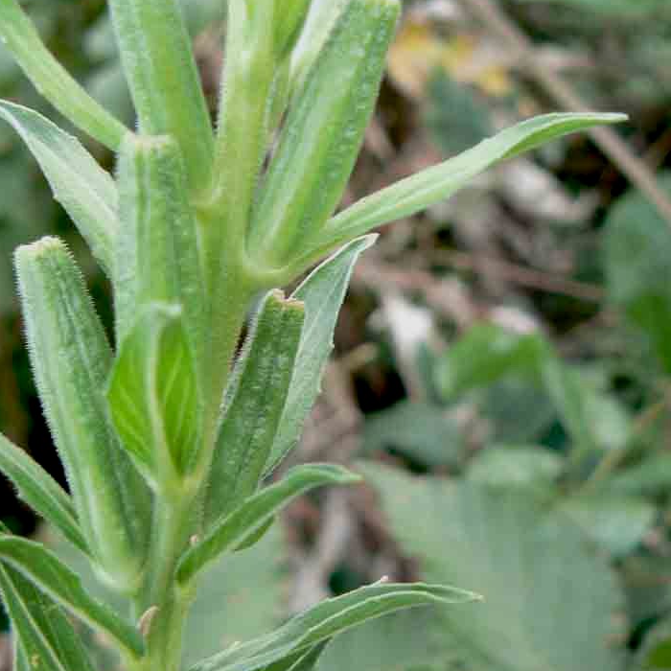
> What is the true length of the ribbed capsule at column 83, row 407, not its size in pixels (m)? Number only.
0.032
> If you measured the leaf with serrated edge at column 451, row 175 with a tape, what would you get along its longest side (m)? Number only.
0.031
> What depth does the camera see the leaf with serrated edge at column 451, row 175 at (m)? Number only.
0.180
